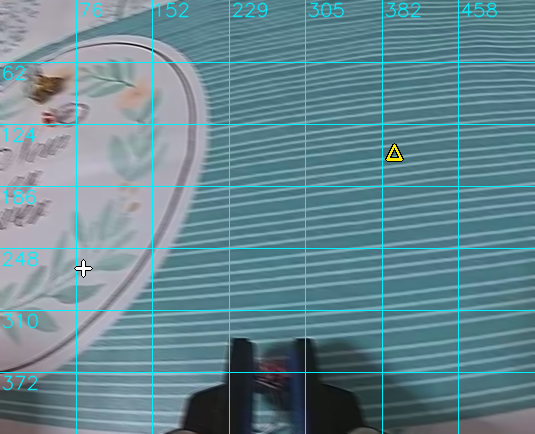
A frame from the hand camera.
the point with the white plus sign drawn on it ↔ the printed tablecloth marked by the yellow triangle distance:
12.8 cm
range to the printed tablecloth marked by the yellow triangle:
16.0 cm
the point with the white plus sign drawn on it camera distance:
16.8 cm
